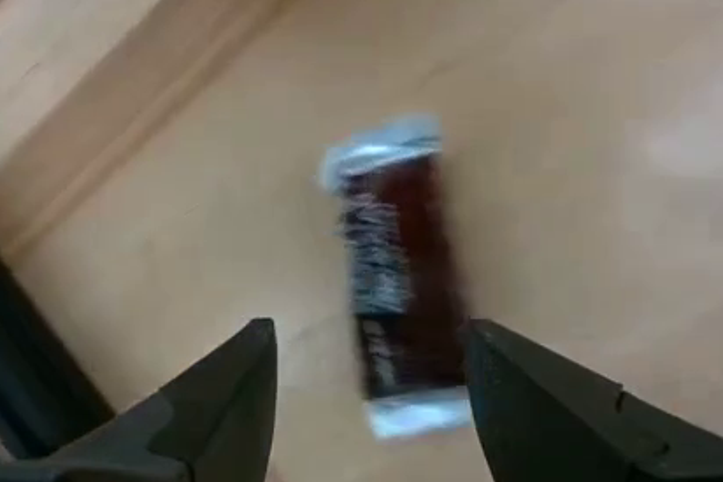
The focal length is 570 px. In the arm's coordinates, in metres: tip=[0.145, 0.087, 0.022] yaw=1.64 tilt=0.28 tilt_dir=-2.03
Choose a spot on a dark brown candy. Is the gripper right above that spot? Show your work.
Dark brown candy: at (395, 293)
Where the gripper would land: (387, 308)
Error right in the picture ≈ 0.002 m
Error up in the picture ≈ 0.004 m
Picture right, in the arm's axes = (cos(yaw), sin(yaw)) = (cos(1.64), sin(1.64)) = (-0.069, 0.998)
Picture up, in the arm's axes = (-sin(yaw), cos(yaw)) = (-0.998, -0.069)
Move = error right × picture right + error up × picture up = 0.002 × (-0.069, 0.998) + 0.004 × (-0.998, -0.069) = (-0.004, 0.002) m
New position = tip + move = (0.145, 0.087) + (-0.004, 0.002) = (0.141, 0.089) m
Length of the move = √((-0.004)² + 0.002²) = 0.004 m
Lined up (within 0.02 m)? 0.004 < 0.02, so yes
